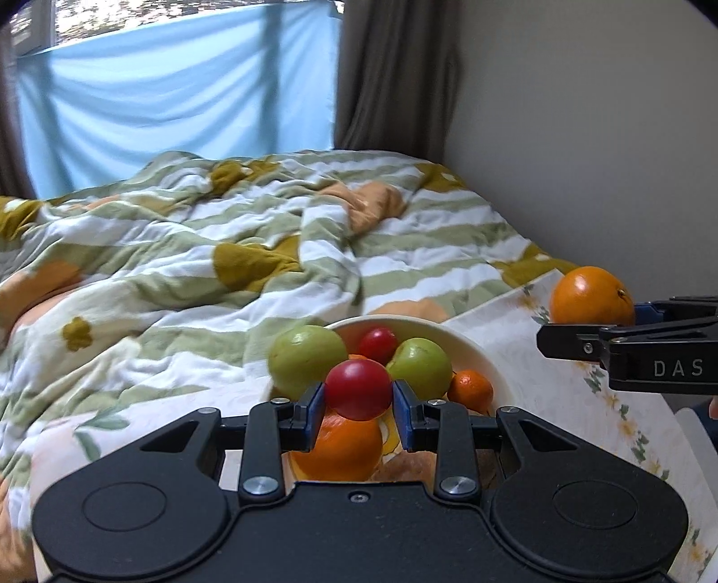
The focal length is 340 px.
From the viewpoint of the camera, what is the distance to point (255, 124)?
3.622 feet

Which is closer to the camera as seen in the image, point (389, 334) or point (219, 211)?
point (389, 334)

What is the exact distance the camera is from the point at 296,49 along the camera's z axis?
94.5 cm

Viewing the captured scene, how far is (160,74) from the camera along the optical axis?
2.606ft

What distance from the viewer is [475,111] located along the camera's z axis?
0.972 metres

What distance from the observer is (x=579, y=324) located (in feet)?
0.455

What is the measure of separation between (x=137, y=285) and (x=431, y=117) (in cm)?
116.8

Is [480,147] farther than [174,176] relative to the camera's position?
Yes

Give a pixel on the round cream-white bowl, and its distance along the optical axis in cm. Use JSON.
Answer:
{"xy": [486, 366], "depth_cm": 25.2}

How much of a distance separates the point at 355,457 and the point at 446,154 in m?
1.294

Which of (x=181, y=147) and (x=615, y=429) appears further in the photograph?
(x=181, y=147)

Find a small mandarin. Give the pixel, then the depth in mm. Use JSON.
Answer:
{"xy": [470, 389], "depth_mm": 229}

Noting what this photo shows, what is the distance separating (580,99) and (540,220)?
39.6 centimetres

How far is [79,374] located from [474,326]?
59.4 cm

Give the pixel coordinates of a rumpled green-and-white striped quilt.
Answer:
(202, 233)

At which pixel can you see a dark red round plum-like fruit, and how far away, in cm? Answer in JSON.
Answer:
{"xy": [358, 389], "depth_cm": 13.5}

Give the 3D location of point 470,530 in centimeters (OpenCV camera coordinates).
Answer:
(2.0, 3.9, 4.8)

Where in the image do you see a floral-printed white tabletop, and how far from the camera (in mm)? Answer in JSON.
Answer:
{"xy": [516, 332], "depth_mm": 324}

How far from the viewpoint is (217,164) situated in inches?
35.69

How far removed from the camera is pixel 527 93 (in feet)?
2.434

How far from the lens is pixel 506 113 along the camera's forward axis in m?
0.849

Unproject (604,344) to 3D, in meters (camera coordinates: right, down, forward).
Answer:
(0.099, 0.012, 0.109)
